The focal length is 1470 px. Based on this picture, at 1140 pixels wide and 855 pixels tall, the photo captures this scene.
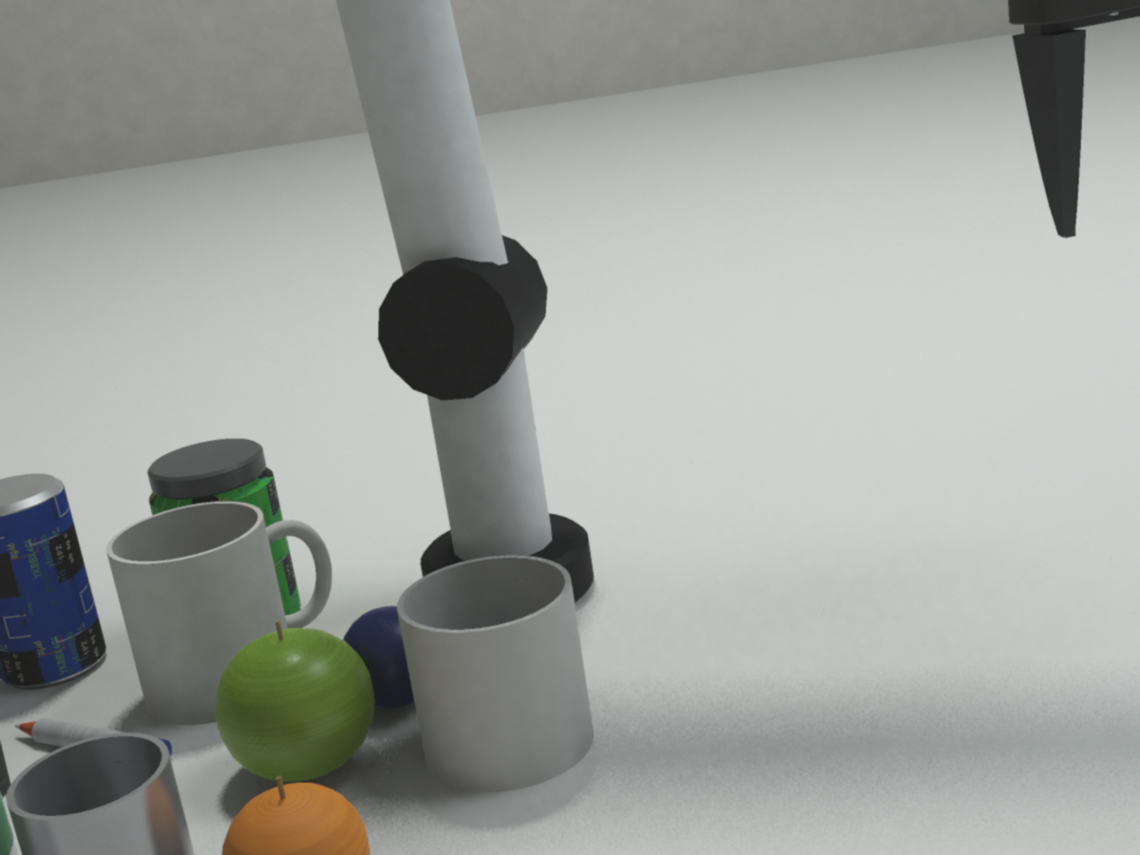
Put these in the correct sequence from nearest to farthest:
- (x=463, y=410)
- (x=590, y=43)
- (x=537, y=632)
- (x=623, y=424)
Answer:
(x=537, y=632)
(x=463, y=410)
(x=623, y=424)
(x=590, y=43)

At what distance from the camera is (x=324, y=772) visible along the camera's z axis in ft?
2.475

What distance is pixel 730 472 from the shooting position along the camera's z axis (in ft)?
3.641

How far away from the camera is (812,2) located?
379.9 cm

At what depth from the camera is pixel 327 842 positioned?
0.628 metres

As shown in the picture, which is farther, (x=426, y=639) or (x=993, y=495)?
(x=993, y=495)

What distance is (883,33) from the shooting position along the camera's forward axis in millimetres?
3845

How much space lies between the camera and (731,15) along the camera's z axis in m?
3.784

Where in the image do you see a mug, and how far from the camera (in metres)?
(202, 598), 0.822 metres

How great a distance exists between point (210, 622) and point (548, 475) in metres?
0.386

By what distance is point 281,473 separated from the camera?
49.34 inches

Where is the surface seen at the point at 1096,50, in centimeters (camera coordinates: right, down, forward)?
(117.5, -84.0, 328.8)

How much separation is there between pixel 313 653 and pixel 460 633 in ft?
0.293

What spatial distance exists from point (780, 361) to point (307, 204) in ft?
5.077

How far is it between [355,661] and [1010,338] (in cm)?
79.1

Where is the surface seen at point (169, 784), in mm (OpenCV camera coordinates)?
(-171, 152, 629)

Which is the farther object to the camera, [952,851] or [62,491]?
[62,491]

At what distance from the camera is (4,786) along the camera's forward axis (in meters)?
0.795
